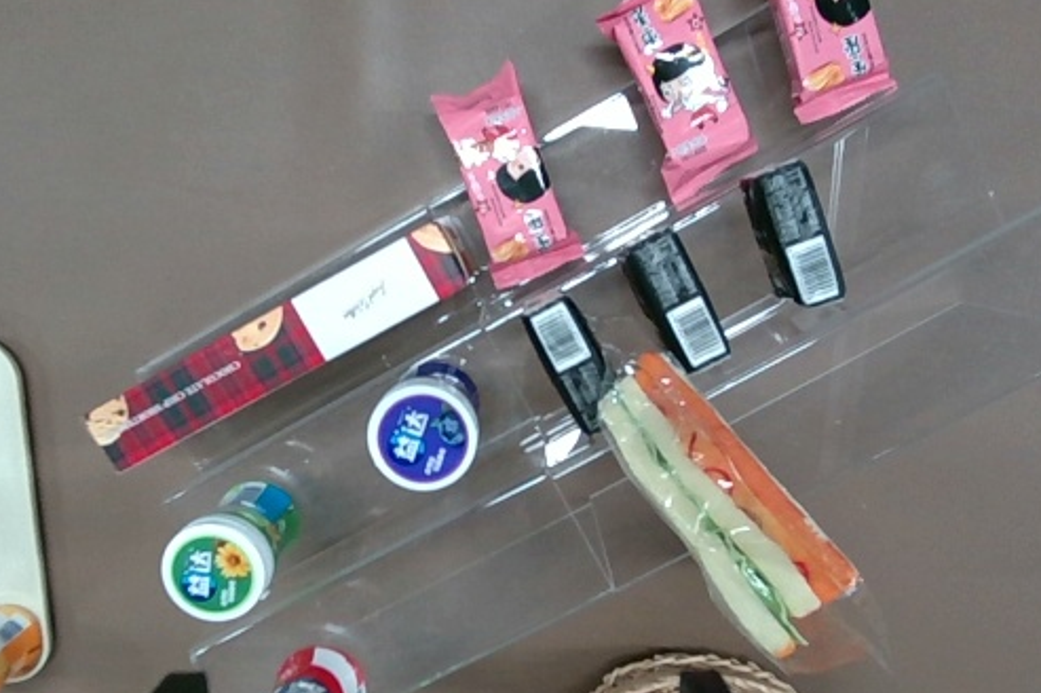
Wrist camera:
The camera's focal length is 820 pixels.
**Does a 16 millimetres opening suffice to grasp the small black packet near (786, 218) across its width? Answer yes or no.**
No

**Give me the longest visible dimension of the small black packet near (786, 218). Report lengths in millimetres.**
About 73 millimetres

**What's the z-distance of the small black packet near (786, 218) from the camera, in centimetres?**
About 40.7 centimetres

